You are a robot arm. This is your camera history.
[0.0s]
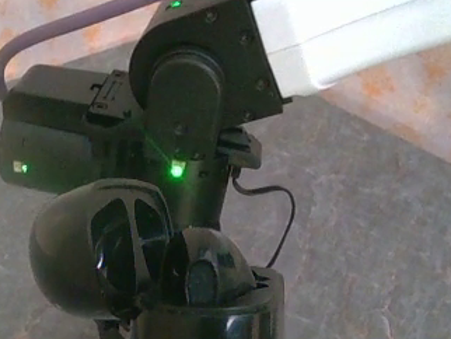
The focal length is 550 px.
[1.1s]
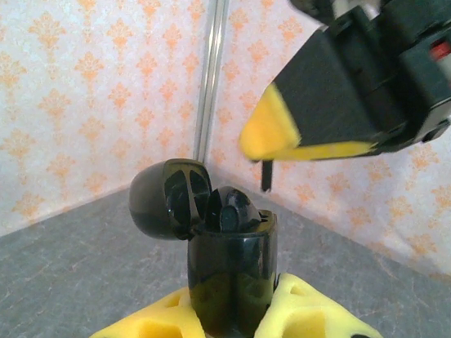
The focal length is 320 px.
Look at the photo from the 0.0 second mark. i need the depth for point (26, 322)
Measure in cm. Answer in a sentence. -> From the lens, point (26, 322) is about 42.4 cm away.
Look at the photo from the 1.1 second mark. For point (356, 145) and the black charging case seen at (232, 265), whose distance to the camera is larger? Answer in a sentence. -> Of point (356, 145) and the black charging case seen at (232, 265), the one farther from the camera is point (356, 145).
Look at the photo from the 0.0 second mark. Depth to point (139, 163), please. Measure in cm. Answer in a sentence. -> The distance between the lens and point (139, 163) is 30.2 cm.
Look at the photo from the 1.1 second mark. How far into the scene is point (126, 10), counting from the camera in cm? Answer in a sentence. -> Seen from the camera, point (126, 10) lies at a depth of 63.9 cm.
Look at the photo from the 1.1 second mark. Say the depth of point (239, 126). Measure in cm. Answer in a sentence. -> The range from the camera to point (239, 126) is 89.6 cm.
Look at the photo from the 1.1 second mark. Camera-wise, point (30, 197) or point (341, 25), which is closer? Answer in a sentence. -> Between point (30, 197) and point (341, 25), the one closer to the camera is point (341, 25).
